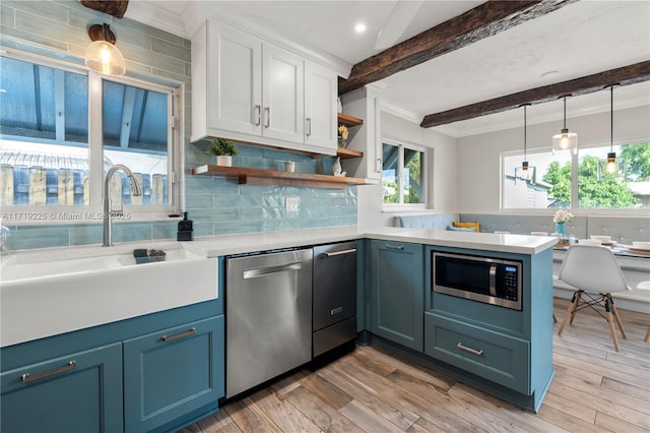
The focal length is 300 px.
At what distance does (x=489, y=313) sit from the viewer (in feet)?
5.91

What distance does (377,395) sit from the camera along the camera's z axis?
184 cm

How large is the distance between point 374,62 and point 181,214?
2067 millimetres

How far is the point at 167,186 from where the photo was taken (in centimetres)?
215

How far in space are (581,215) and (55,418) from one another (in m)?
5.41

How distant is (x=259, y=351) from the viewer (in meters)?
1.80

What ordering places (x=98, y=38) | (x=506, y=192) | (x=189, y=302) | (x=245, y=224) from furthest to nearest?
1. (x=506, y=192)
2. (x=245, y=224)
3. (x=98, y=38)
4. (x=189, y=302)

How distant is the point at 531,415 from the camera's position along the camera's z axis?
1663 mm

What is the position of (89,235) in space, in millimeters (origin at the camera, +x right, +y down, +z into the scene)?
(-1389, 111, 1786)

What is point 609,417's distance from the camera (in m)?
1.63

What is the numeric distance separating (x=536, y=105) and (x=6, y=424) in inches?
215

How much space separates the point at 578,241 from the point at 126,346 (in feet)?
13.0

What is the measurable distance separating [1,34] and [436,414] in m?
3.06

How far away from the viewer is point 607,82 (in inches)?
120

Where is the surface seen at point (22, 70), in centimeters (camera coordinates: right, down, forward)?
(-168, -81, 168)

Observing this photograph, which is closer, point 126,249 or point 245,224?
point 126,249

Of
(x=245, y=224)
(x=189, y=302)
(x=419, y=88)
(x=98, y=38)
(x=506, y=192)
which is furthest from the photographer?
(x=506, y=192)

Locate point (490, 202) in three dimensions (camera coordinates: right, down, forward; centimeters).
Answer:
(277, -23, 508)

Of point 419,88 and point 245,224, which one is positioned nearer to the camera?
point 245,224

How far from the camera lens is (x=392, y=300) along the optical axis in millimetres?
2291

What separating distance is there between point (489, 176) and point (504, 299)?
3.94 m

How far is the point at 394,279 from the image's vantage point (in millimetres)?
2270

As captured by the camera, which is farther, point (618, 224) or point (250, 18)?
point (618, 224)
